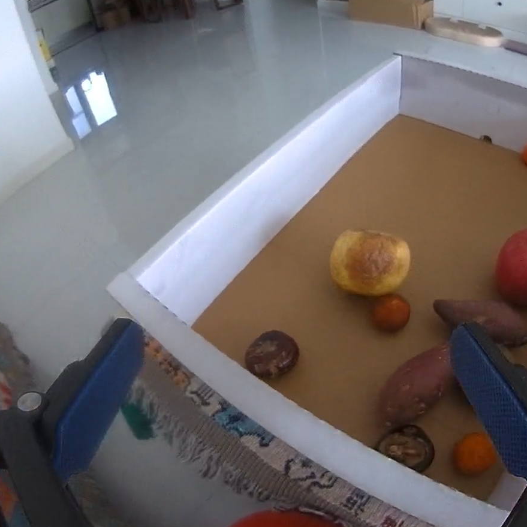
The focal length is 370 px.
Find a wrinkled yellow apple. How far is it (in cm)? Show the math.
Position in the image: (367, 262)
Edges: (330, 257), (408, 268)
Size in pixels = sqrt((408 - 330)^2 + (268 - 257)^2) = 79 px
True size ≈ 6.3 cm
Depth = focal length * true size / size in pixels = 370 * 6.3 / 79 = 29.5 cm
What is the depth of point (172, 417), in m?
0.263
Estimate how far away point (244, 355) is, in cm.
29.0
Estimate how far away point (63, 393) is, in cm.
6.3
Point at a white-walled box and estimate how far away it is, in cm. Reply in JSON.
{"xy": [195, 262], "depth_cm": 28.7}
